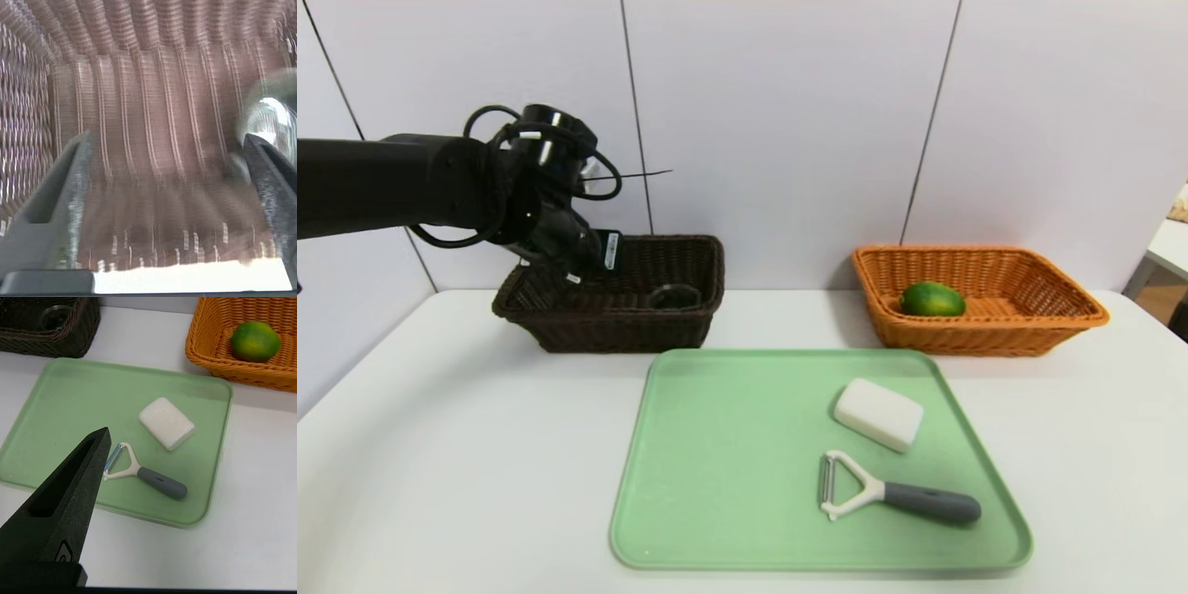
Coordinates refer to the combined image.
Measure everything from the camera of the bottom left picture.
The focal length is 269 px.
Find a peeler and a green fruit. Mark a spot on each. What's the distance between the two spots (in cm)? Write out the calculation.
Peeler: pixel (144, 474), depth ≈ 41.9 cm
Green fruit: pixel (255, 341), depth ≈ 43.7 cm
Difference in the image plane ≈ 28.0 cm
Depth difference = 43.7 − 41.9 = 1.8 cm
Distance = √(difference in the image plane² + depth difference²) = √(28.0² + 1.8²) = 28.1 cm
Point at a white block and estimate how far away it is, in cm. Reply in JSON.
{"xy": [166, 422], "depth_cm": 44.2}
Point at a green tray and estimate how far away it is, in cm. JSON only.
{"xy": [59, 413], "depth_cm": 50.1}
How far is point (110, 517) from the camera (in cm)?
41.6
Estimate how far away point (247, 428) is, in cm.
45.5
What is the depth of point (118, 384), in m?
0.513
